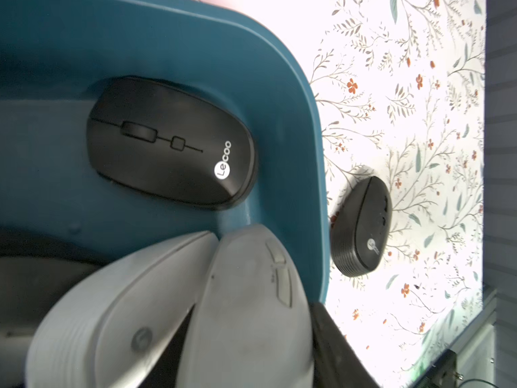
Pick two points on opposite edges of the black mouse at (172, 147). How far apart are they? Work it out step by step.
Real span ≈ 5.2 cm
Edges: (155, 194), (191, 95)
Apparent span = sqrt((191 - 155)^2 + (194 - 95)^2) = 105 px
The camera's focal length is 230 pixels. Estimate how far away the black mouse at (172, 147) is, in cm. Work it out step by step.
Distance from the camera = focal length * real span / apparent span = 230 * 5.2 / 105 = 11.4 cm
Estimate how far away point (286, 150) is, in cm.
13.2
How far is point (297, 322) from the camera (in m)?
0.068
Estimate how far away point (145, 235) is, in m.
0.137
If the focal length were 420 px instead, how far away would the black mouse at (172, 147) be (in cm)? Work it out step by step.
Distance from the camera = focal length * real span / apparent span = 420 * 5.2 / 105 = 20.8 cm
